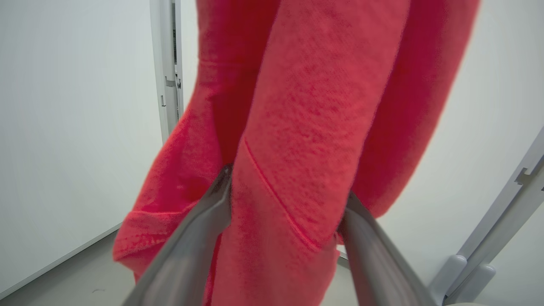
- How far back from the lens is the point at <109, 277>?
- 61.5 centimetres
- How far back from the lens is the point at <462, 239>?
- 52.8 centimetres
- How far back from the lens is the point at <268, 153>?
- 7.6 centimetres
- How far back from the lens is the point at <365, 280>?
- 6.1 centimetres
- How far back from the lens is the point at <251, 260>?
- 9.3 centimetres
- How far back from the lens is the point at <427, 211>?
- 54.5 centimetres
